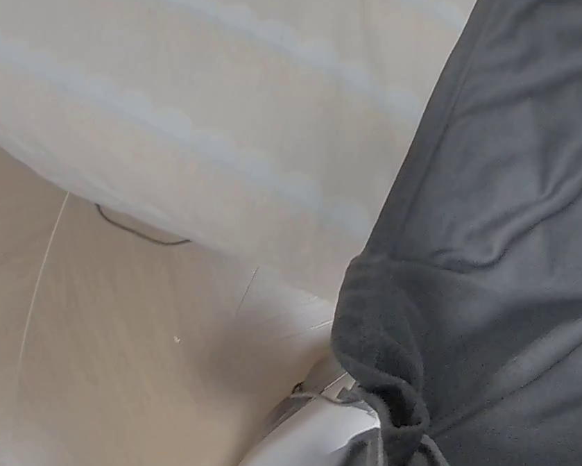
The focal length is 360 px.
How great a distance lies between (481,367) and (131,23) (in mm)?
307

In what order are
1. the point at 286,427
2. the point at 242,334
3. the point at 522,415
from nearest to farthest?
the point at 522,415, the point at 286,427, the point at 242,334

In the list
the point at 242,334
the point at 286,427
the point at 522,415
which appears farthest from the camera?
the point at 242,334

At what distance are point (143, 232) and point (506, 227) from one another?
63.0cm

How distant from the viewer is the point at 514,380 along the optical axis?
0.181m

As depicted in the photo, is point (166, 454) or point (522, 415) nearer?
point (522, 415)

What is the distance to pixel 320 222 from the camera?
0.690ft

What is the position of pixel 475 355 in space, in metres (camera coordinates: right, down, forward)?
(0.106, 0.073, 0.186)

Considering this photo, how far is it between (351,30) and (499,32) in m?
0.098

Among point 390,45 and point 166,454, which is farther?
point 166,454

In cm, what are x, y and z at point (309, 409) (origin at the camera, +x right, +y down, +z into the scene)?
(1.5, 22.3, 43.2)

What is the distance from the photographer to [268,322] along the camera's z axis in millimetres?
652

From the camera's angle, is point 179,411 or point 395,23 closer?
point 395,23

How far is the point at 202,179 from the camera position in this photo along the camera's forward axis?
218 millimetres

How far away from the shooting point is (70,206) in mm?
685

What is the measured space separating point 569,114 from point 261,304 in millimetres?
563

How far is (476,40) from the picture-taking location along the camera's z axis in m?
0.196

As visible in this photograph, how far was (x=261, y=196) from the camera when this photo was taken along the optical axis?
0.700 feet

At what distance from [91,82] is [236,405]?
603 millimetres

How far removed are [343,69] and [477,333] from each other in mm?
179

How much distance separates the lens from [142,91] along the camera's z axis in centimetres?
21.6

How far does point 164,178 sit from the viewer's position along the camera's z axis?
8.78 inches

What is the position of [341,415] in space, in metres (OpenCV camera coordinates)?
(0.053, 0.221, 0.405)
